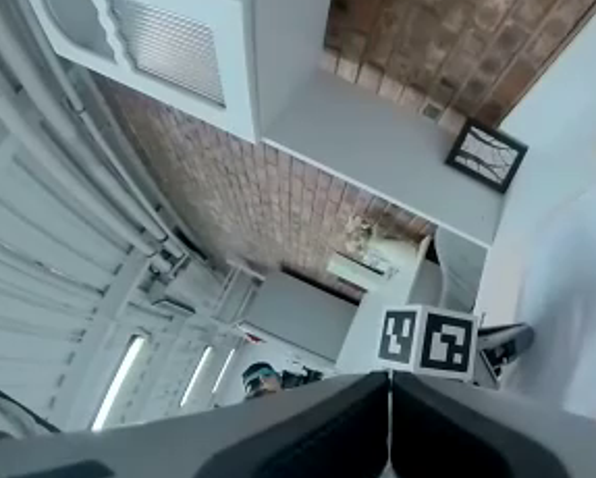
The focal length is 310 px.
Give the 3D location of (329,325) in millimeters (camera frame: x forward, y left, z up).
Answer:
(2580, -239, -715)

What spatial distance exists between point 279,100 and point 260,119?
0.211 feet

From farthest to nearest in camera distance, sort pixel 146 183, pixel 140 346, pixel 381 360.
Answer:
pixel 140 346 → pixel 146 183 → pixel 381 360

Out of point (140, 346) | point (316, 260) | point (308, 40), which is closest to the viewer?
point (308, 40)

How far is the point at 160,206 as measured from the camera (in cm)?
286.7

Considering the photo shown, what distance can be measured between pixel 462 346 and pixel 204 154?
1.590 metres

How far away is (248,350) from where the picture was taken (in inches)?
167.29

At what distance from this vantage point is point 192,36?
0.449m

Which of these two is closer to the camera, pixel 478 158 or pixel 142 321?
pixel 478 158

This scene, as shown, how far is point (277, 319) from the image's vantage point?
103.38 inches

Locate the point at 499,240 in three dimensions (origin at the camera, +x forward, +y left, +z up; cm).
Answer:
(51.8, -38.1, -0.5)

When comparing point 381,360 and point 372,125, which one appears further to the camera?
point 372,125

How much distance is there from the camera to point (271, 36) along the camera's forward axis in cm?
43.1

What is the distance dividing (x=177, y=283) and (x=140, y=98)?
272.0 cm

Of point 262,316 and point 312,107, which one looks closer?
point 312,107

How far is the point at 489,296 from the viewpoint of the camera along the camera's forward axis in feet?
1.555

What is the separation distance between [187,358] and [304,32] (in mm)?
4489

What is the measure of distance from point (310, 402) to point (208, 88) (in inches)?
22.89

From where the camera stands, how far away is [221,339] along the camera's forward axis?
171.60 inches

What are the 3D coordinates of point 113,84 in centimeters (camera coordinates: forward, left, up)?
(147.8, 97.0, 74.7)

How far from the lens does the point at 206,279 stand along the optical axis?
4171mm

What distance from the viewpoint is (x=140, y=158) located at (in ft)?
7.268

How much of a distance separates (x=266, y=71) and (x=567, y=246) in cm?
51.9
